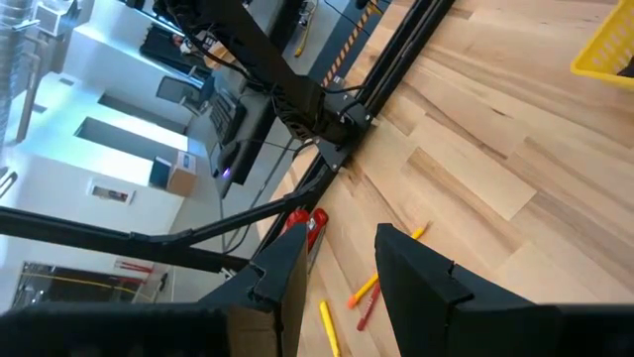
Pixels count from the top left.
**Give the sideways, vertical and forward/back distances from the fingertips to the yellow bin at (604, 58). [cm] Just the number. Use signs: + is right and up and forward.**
(+24.3, +5.9, +20.3)

